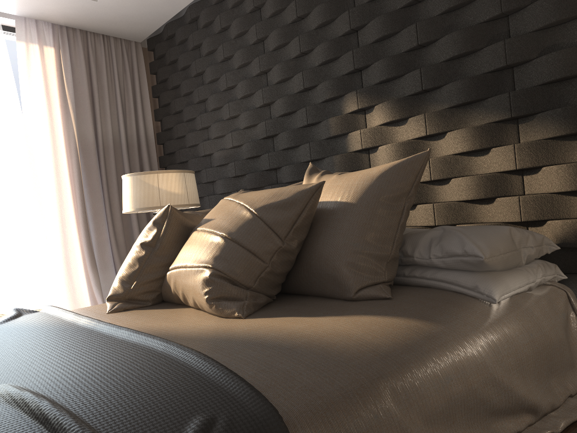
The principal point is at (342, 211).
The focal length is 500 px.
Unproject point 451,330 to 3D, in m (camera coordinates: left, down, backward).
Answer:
(-0.28, 0.31, -1.29)

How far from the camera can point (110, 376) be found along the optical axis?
3.20ft

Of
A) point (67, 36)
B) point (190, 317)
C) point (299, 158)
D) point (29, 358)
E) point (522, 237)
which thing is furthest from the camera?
point (67, 36)

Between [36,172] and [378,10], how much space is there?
108 inches

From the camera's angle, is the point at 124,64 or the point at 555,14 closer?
the point at 555,14

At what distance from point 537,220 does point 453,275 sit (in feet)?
1.57

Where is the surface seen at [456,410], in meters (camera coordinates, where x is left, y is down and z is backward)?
(-0.26, 0.46, -1.15)

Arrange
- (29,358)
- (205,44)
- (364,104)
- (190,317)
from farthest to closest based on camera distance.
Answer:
(205,44) → (364,104) → (190,317) → (29,358)

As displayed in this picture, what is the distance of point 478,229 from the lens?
1.69m

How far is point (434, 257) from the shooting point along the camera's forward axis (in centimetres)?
166

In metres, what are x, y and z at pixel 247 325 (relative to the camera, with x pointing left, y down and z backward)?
(0.26, 0.31, -1.36)

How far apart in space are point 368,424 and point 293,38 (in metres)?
2.36

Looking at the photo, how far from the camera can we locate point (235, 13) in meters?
3.25

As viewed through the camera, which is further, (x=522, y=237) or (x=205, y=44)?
(x=205, y=44)

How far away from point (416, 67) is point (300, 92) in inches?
32.5

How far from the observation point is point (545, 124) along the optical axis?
5.93 ft

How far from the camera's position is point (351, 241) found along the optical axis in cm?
161

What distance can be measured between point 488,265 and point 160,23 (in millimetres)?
3467

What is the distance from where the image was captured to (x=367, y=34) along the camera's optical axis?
2415 mm

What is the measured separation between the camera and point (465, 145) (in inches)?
80.3

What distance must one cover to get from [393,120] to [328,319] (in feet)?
4.06

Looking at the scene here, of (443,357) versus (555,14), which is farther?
(555,14)

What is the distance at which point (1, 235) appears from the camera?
11.1 feet
